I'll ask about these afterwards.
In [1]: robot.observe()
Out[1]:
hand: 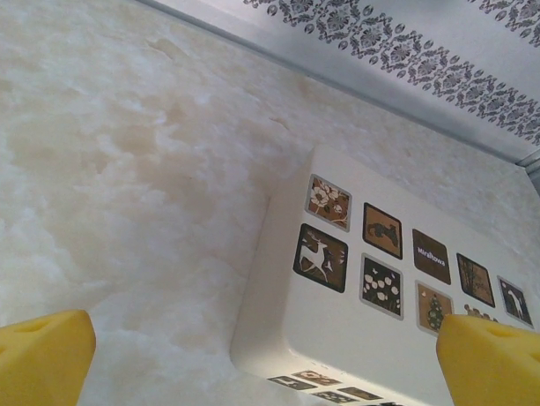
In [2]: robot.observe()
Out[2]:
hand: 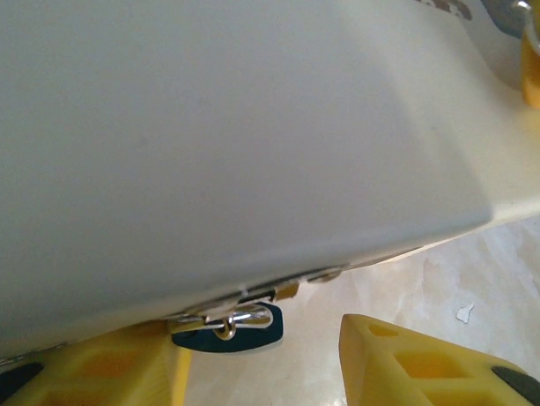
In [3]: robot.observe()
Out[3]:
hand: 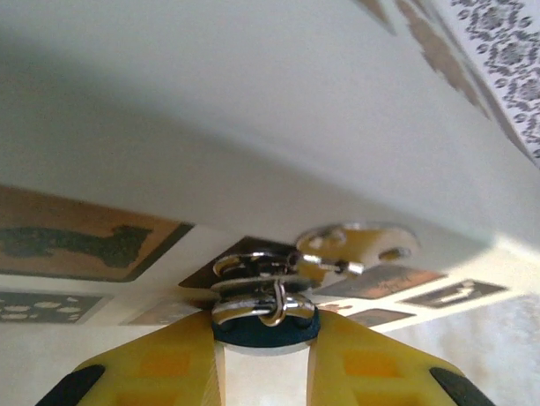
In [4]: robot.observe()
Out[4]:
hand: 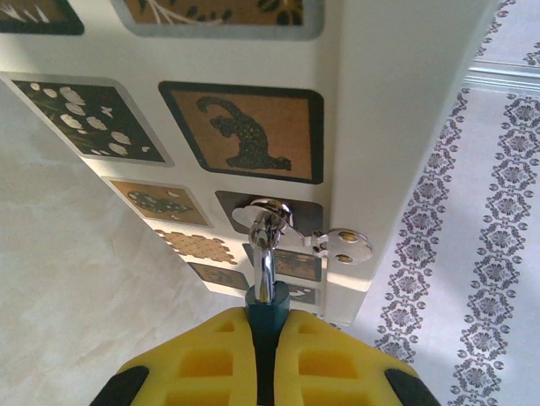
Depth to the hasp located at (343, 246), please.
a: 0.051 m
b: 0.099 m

b: 0.099 m

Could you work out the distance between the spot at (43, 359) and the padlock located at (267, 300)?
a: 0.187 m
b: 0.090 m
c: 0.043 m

b: 0.090 m

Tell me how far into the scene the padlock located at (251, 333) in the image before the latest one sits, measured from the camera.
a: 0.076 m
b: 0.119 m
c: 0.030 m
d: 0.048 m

a: 0.076 m

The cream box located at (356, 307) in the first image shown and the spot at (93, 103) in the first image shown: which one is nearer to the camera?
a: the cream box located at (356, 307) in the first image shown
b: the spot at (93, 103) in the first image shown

a: the cream box located at (356, 307) in the first image shown

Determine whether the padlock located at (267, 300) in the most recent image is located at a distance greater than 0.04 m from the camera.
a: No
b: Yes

b: Yes

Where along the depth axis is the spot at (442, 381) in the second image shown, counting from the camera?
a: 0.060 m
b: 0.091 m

a: 0.060 m

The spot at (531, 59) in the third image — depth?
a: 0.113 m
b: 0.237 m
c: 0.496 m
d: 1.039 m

c: 0.496 m

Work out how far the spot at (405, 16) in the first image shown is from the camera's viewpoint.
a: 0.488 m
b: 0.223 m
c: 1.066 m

a: 0.488 m

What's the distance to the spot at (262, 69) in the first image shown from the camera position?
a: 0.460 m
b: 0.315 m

a: 0.460 m

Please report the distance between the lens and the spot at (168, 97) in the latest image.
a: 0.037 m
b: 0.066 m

b: 0.066 m

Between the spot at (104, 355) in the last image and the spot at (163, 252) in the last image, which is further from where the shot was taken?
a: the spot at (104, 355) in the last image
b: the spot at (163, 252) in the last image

b: the spot at (163, 252) in the last image

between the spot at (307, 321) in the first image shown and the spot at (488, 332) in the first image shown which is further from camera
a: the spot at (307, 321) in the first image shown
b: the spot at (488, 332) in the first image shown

a: the spot at (307, 321) in the first image shown

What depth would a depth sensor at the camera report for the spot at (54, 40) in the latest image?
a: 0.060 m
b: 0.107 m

a: 0.060 m

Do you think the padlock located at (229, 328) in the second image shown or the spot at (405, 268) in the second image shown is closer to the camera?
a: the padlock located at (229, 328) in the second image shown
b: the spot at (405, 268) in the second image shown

a: the padlock located at (229, 328) in the second image shown

